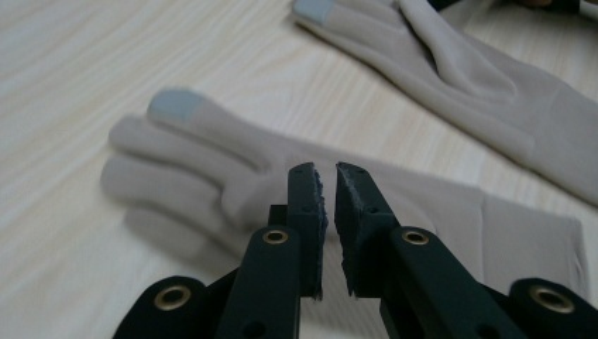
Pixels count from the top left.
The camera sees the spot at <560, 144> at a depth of 200 mm.
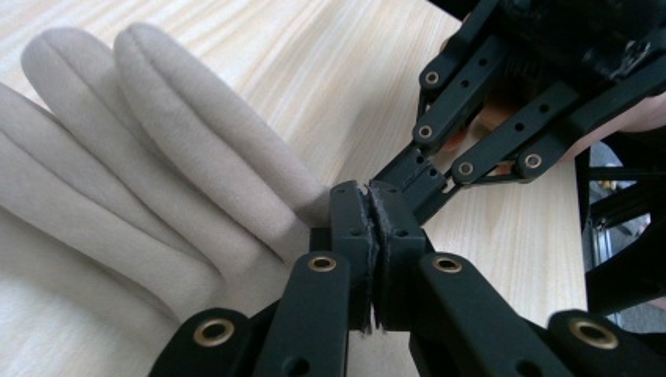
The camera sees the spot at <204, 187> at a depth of 108 mm.
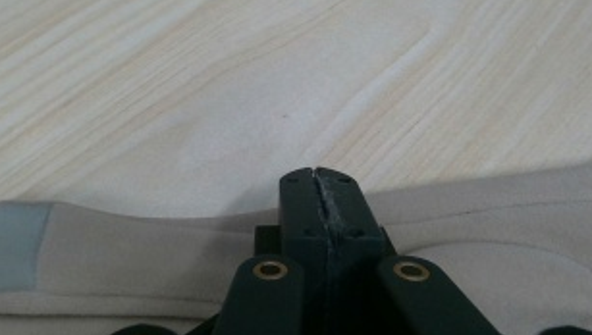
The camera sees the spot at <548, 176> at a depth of 125 mm.
